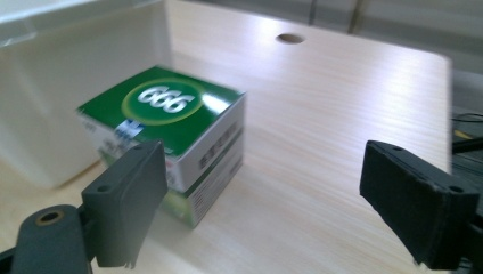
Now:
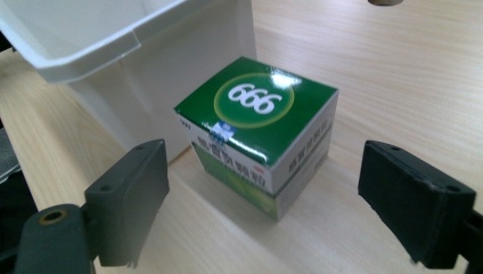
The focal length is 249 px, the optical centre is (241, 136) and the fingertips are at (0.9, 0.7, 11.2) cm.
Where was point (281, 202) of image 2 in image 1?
[196, 205]
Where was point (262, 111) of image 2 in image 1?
[172, 110]
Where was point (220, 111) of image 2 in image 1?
[128, 111]
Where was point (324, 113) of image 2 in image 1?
[233, 111]
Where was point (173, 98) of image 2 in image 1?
[78, 103]
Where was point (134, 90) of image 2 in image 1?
[26, 87]
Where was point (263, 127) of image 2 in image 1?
[171, 123]
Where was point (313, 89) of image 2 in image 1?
[223, 92]
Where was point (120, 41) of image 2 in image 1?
[6, 25]
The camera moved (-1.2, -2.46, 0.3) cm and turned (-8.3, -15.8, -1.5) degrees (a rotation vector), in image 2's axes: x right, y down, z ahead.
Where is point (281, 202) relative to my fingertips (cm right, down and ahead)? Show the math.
In image 1: (196, 205)
Lens distortion: small
Without the rotation = (196, 205) rotated by (8.3, 15.8, 1.5) degrees = (264, 166)
Disparity in y = 166 - 202 = -36 px
Pixels from centre = 166 - 136 = 30 px
Depth = (focal length * move down - pixels from centre * move ahead) / disparity = (249 * (-2.46) - 30 * 0.3) / (-36) = (-612.54 - 9) / (-36) = -621.54 / (-36) = 17.3 cm
Right of the camera = (x - centre x) * depth / focal length = (281 - 241) * 17.3 / 249 = 2.8 cm
Down from the camera = (y - centre y) * depth / focal length = (202 - 136) * 17.3 / 249 = 4.6 cm
From the fingertips = (right, down, depth) - fingertips = (2.8, 4.6, 17.3) - (0.9, 0.7, 11.2) = (1.9, 3.9, 6.1) cm
If I closed now, would that point be between the fingertips? no
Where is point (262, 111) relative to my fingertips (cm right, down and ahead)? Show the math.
In image 1: (172, 110)
Lens distortion: small
Without the rotation = (172, 110) rotated by (8.3, 15.8, 1.5) degrees = (243, 73)
Disparity in y = 73 - 111 = -38 px
Pixels from centre = 73 - 136 = -63 px
Depth = (focal length * move down - pixels from centre * move ahead) / disparity = (249 * (-2.46) - (-63) * 0.3) / (-38) = (-612.54 - (-18.9)) / (-38) = -593.64 / (-38) = 15.6 cm
Right of the camera = (x - centre x) * depth / focal length = (262 - 241) * 15.6 / 249 = 1.3 cm
Down from the camera = (y - centre y) * depth / focal length = (111 - 136) * 15.6 / 249 = -1.6 cm
From the fingertips = (right, down, depth) - fingertips = (1.3, -1.6, 15.6) - (0.9, 0.7, 11.2) = (0.4, -2.3, 4.4) cm
If I closed now, would that point be between the fingertips? no
